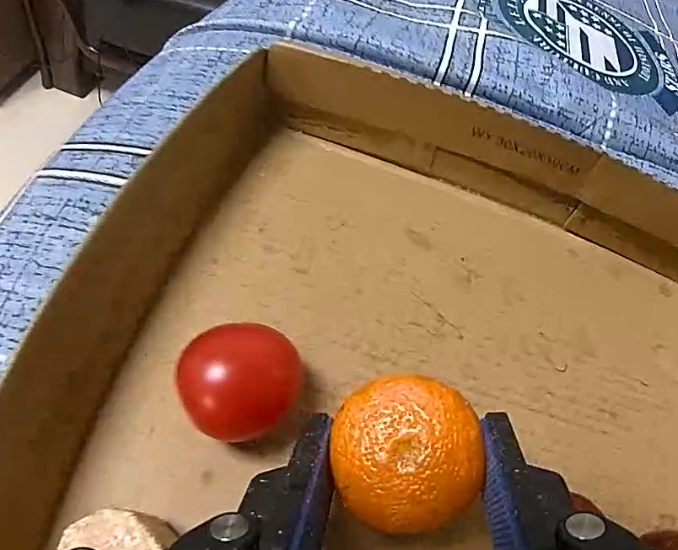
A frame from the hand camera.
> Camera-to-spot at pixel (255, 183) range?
roughly 7.2 inches
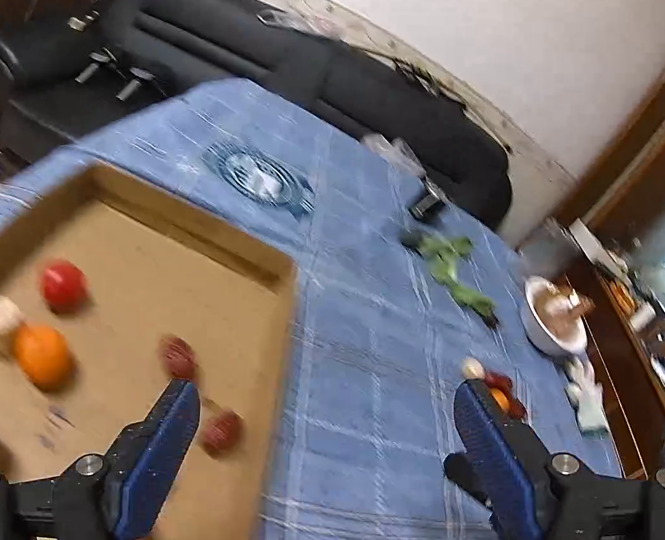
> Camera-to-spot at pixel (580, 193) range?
roughly 53.8 inches
